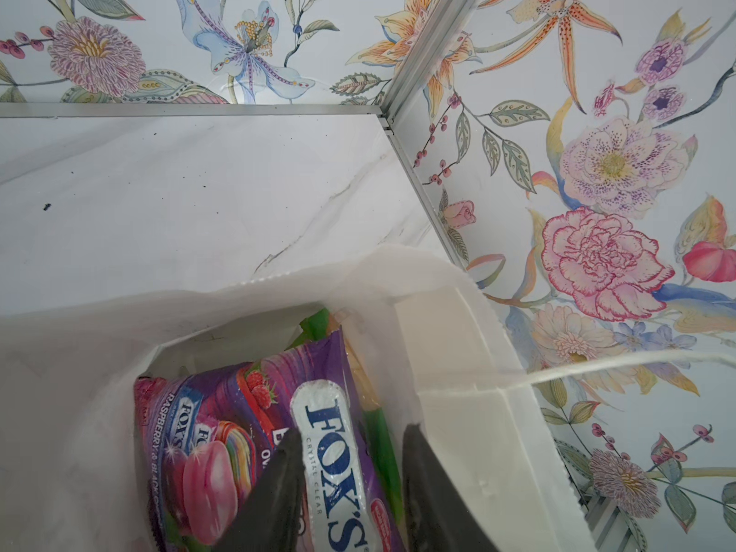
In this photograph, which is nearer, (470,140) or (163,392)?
(163,392)

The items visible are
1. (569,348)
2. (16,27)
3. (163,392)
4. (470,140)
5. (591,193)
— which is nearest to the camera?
(163,392)

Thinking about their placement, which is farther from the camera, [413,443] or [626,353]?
[626,353]

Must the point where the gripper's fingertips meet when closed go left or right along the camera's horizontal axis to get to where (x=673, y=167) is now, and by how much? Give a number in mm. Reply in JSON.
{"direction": "right", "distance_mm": 342}

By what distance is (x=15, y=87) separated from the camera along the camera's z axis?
0.329 meters

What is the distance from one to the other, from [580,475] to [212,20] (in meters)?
0.833

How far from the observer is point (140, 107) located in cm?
39.1

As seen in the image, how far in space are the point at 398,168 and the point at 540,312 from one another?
1.076 feet

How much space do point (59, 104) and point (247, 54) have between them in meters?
0.239

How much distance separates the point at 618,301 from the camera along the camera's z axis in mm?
427

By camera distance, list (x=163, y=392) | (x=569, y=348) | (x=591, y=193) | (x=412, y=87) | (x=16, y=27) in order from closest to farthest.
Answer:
(x=163, y=392)
(x=16, y=27)
(x=591, y=193)
(x=569, y=348)
(x=412, y=87)

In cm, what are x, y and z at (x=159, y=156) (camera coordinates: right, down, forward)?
(-26.0, -13.9, 37.0)

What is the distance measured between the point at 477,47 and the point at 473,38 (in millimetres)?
16

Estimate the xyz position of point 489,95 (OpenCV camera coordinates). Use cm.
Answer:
(19.0, -26.6, 49.0)

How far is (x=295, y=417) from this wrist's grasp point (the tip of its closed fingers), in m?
0.098

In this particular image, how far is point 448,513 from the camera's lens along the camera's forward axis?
64 millimetres

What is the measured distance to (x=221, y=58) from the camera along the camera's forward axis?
420 millimetres

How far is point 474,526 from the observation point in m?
0.062

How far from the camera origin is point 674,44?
1.083 feet

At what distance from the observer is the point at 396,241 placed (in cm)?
49.2

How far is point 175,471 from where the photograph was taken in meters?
0.183

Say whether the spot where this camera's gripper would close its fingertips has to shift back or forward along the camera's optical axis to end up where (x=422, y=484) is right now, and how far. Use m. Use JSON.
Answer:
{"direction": "back", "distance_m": 0.022}

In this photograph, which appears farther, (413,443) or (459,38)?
(459,38)

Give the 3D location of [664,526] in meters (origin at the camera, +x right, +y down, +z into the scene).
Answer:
(0.409, 0.324, 0.457)

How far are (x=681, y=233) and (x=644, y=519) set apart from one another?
1.285ft

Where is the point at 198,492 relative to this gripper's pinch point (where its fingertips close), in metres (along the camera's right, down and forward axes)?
(-0.094, 0.069, 0.084)

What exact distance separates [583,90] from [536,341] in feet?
1.142
